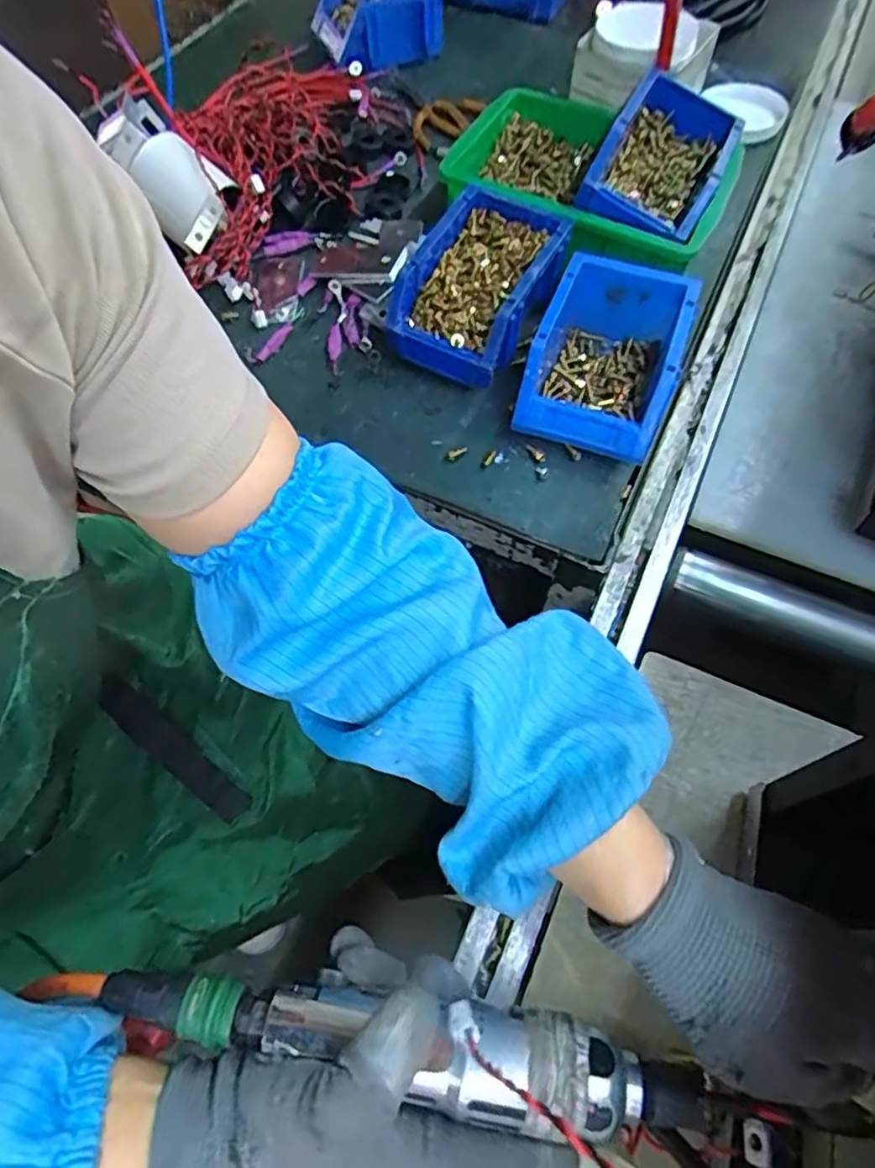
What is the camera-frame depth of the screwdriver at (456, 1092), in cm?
25.9
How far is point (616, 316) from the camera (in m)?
0.486
